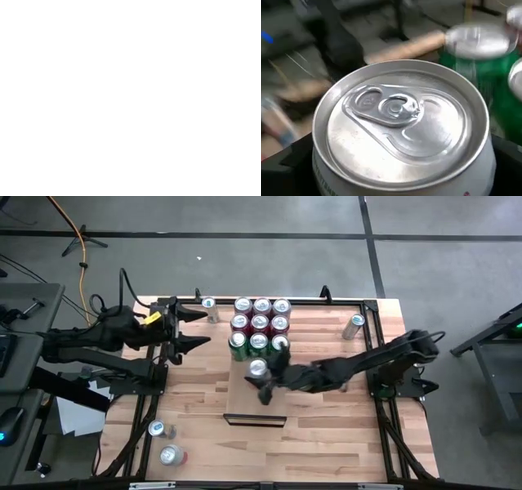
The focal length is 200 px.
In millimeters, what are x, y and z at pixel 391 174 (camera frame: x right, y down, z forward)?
(0, 25, 65)

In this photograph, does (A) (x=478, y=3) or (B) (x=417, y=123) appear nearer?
(B) (x=417, y=123)

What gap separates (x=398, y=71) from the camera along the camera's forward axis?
92mm

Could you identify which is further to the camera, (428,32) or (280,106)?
(428,32)

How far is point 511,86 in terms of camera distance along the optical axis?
11.9 centimetres

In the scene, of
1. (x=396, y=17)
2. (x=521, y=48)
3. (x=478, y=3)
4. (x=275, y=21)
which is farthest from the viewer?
(x=478, y=3)

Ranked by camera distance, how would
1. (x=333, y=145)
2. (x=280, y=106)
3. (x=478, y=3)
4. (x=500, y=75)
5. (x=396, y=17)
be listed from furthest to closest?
(x=478, y=3) → (x=396, y=17) → (x=280, y=106) → (x=500, y=75) → (x=333, y=145)

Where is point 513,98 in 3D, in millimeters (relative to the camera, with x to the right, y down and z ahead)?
(71, 0, 117)

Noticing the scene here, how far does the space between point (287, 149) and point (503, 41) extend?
16.6 centimetres

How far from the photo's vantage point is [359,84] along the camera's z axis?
0.089m

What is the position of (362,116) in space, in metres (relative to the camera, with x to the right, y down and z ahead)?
(-0.012, 0.007, 0.079)

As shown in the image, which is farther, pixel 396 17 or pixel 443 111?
pixel 396 17

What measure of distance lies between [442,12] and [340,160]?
3517 mm

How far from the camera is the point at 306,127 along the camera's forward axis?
0.497 m

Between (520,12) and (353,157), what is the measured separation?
209 millimetres

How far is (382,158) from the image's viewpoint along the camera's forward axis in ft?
0.225

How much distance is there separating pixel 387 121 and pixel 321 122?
1.05 inches

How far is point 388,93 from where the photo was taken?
8.5 centimetres

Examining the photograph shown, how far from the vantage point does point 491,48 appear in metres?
0.151

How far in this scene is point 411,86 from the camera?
0.088 meters

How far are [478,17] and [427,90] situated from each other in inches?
128.20

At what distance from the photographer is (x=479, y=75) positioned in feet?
0.486
